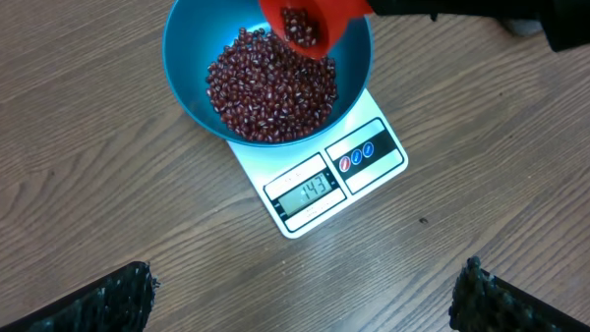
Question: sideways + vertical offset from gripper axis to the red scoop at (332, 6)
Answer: The sideways and vertical offset from the gripper's axis to the red scoop at (332, 6) is 1.4 cm to the right and 7.5 cm up.

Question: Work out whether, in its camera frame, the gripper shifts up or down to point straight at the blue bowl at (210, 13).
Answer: The gripper should go up.

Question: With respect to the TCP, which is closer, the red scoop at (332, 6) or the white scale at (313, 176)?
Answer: The red scoop is closer.

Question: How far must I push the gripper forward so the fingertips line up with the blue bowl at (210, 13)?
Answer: I'd say 25.1 cm.

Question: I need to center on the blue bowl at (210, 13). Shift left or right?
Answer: The blue bowl at (210, 13)? left.

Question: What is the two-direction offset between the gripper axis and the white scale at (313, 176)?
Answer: Move 0.4 cm to the right and 7.7 cm down.

